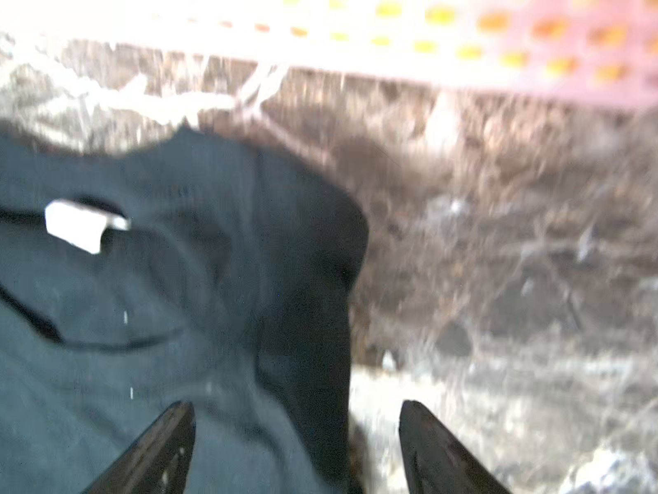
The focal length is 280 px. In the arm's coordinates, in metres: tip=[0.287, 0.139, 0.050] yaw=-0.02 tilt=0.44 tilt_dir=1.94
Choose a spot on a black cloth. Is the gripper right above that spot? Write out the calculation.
Black cloth: at (37, 383)
Going straight down, the gripper lands at: (307, 366)
Gap right in the picture ≈ -0.137 m
Gap up in the picture ≈ -0.015 m
Picture right, in the arm's axes = (cos(yaw), sin(yaw)) = (cos(-0.02), sin(-0.02)) = (1.000, -0.020)
Picture up, in the arm's axes = (-sin(yaw), cos(yaw)) = (0.020, 1.000)
Move = gap right × picture right + gap up × picture up = -0.137 × (1.000, -0.020) + (-0.015) × (0.020, 1.000) = (-0.137, -0.012) m
Goal = tip + move = (0.287, 0.139) + (-0.137, -0.012) = (0.150, 0.127) m
Length of the move = √((-0.137)² + (-0.012)²) = 0.138 m
Lined up (within 0.02 m)? 0.138 ≥ 0.02, so no
